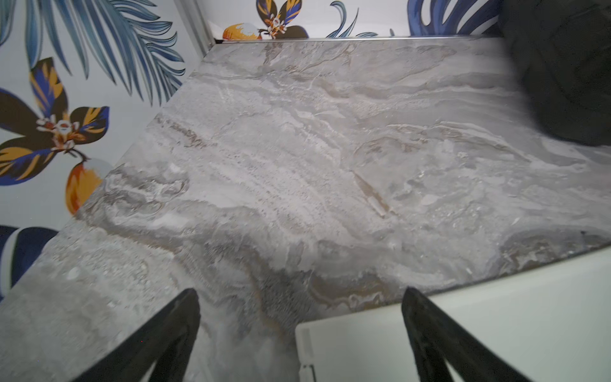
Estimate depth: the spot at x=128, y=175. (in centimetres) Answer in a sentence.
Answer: The spot at x=128, y=175 is at a depth of 25.0 cm.
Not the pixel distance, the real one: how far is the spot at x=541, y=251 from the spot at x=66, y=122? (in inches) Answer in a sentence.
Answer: The 3D distance between the spot at x=541, y=251 and the spot at x=66, y=122 comes to 18.1 in.
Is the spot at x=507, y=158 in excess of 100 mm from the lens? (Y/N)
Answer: Y.
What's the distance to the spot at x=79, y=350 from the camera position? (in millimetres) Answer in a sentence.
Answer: In this image, the depth of the spot at x=79, y=350 is roughly 149 mm.
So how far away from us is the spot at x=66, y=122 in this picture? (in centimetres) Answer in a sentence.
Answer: From the viewpoint of this photo, the spot at x=66, y=122 is 23.7 cm away.
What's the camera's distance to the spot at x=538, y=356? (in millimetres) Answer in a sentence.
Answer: Measured from the camera, the spot at x=538, y=356 is 127 mm away.
